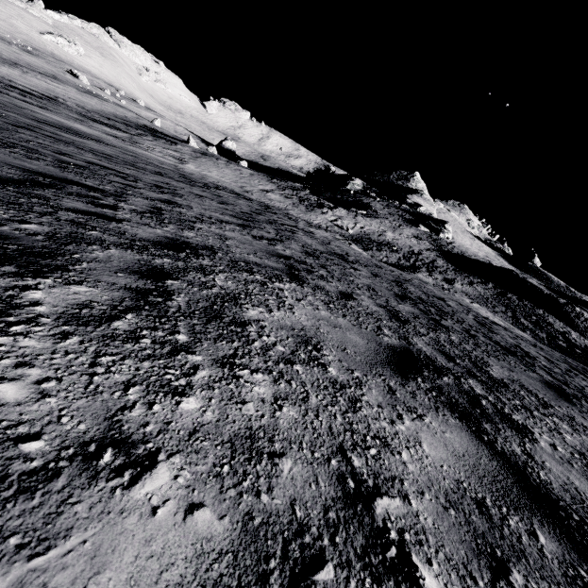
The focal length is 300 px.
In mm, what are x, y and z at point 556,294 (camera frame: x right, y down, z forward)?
(29769, 3, 34246)

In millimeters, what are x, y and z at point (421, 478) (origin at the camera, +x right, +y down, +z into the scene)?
(643, 934, 1522)

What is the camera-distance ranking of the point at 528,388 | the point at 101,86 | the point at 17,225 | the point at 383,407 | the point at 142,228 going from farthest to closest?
1. the point at 101,86
2. the point at 528,388
3. the point at 142,228
4. the point at 17,225
5. the point at 383,407

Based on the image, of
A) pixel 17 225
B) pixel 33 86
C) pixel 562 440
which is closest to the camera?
pixel 17 225

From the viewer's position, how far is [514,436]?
2703 mm

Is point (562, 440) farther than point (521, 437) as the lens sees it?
Yes

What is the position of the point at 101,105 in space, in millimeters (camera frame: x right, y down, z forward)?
(-24738, -24235, 38850)

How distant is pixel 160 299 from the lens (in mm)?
2065

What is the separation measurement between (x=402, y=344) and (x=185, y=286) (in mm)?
2933

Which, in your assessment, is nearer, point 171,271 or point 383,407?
point 383,407

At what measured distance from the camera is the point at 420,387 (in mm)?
2853

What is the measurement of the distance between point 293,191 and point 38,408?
36.6 meters

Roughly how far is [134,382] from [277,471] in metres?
0.68

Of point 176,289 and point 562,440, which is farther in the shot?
point 562,440

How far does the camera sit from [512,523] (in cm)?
152

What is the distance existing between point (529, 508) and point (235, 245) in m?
5.26

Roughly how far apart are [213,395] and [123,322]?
0.66 metres

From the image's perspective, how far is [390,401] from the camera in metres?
2.23

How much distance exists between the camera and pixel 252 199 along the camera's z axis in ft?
75.8

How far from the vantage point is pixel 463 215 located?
79.9 meters

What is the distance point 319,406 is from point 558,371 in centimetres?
923

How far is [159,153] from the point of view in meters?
25.1

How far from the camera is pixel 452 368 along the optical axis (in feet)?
13.1
